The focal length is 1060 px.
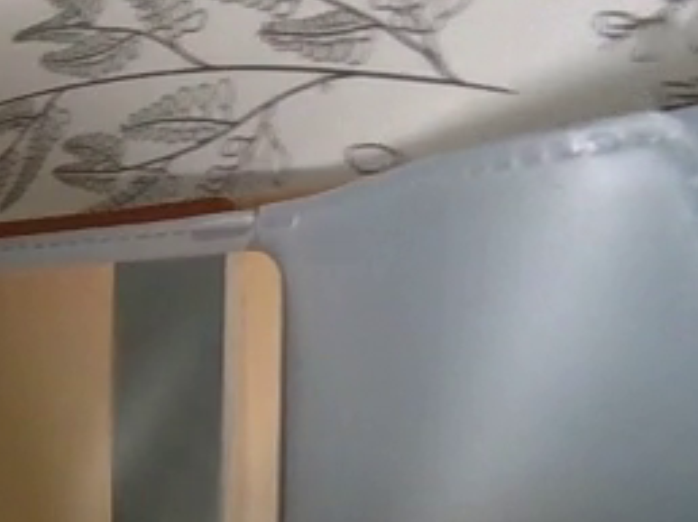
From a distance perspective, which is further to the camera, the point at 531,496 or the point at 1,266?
the point at 1,266

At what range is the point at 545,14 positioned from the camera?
0.314ft

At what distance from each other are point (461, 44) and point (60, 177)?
58 millimetres

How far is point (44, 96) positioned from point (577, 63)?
0.074 m

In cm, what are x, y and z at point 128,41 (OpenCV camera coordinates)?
(-2.7, -2.6, 12.8)

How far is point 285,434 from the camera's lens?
0.095 meters

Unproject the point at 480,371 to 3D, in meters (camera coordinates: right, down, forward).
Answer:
(0.010, 0.009, 0.084)

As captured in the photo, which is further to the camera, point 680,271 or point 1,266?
point 1,266

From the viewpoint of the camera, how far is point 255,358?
95mm

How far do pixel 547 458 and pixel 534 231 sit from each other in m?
0.017

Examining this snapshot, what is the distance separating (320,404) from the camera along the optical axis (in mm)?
94

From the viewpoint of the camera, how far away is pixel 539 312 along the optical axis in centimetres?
8.2

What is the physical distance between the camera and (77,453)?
0.102 meters

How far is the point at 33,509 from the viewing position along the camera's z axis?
103mm

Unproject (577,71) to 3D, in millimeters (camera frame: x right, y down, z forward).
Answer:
(19, -16, 93)

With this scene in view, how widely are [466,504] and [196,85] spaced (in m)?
0.060

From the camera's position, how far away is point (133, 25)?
0.421 ft

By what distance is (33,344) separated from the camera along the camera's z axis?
0.106 meters

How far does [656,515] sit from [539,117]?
36 mm

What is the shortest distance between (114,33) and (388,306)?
0.197 ft
